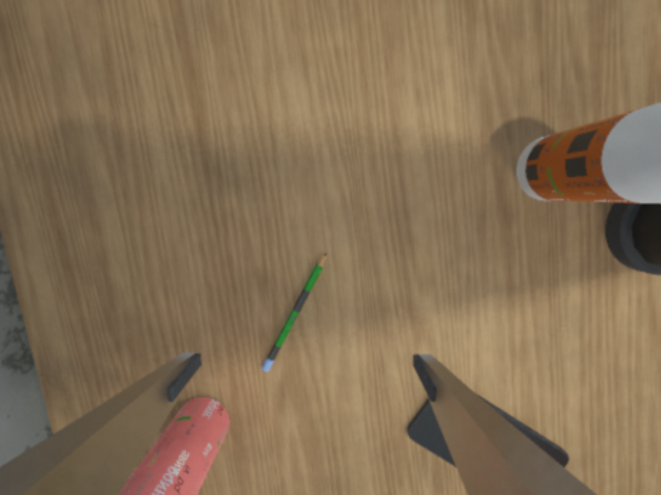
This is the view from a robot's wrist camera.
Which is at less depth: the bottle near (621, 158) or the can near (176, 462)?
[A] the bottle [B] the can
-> [A]
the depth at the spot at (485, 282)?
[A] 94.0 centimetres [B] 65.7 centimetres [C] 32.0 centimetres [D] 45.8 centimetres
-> [C]
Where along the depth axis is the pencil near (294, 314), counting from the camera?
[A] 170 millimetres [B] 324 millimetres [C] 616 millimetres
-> [B]
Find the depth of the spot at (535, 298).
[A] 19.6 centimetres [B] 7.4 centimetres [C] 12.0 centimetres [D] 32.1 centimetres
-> [D]
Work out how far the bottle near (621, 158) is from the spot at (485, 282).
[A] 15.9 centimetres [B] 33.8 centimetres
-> [A]
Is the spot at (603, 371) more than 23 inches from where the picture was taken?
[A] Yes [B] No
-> [B]
